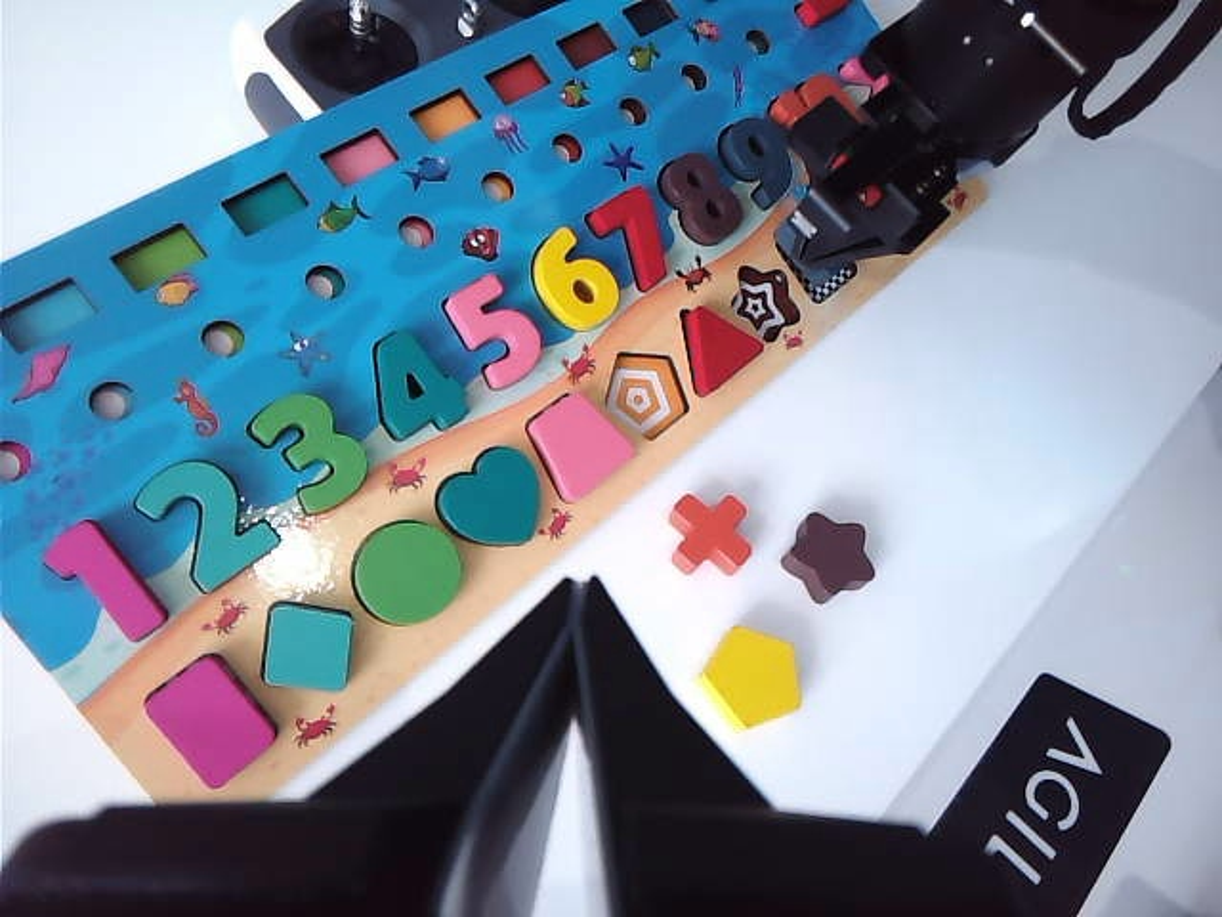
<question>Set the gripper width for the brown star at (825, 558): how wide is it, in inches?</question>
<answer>1.3</answer>
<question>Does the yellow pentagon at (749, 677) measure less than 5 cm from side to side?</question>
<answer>yep</answer>
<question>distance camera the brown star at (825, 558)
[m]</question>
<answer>0.325</answer>
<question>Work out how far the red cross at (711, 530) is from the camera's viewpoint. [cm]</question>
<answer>32.4</answer>
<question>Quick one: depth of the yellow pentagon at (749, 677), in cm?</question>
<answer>30.0</answer>
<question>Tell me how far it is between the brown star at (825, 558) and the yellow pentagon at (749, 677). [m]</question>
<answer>0.056</answer>
